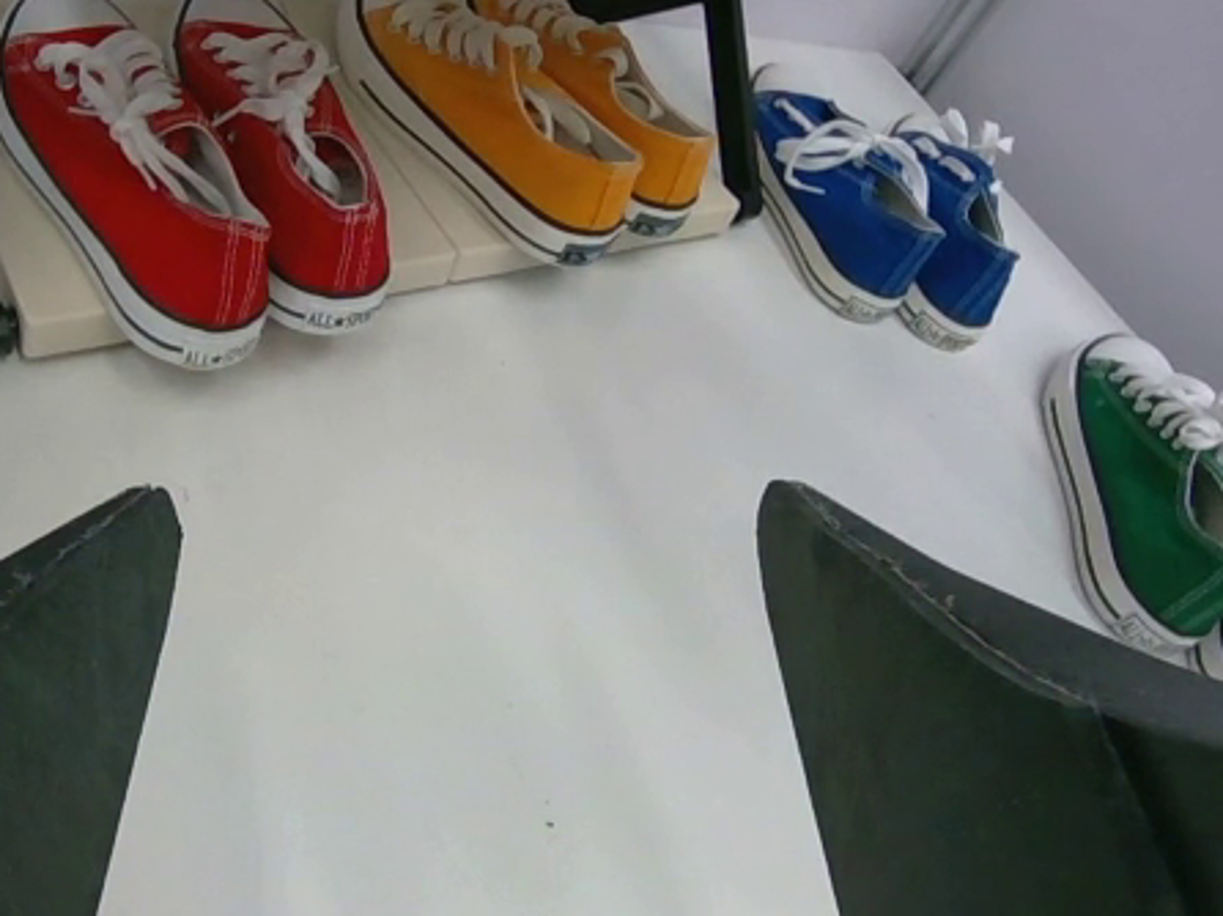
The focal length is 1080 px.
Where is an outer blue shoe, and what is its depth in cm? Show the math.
Location: (843, 187)
Endpoints: (774, 219), (909, 146)
Apparent span = √((909 − 774)² + (219 − 146)²) = 153 px
Physical span ≈ 10.2 cm
Depth = focal length × physical span / apparent span = 1080 × 10.2 / 153 = 72.0 cm
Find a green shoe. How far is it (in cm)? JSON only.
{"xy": [1166, 563], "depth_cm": 57.3}
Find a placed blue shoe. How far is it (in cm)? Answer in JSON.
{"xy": [958, 289], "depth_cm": 69.8}
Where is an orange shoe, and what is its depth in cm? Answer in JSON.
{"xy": [588, 58], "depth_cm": 64.2}
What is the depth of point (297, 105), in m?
0.515
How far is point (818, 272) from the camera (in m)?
0.710
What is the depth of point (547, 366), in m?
0.584
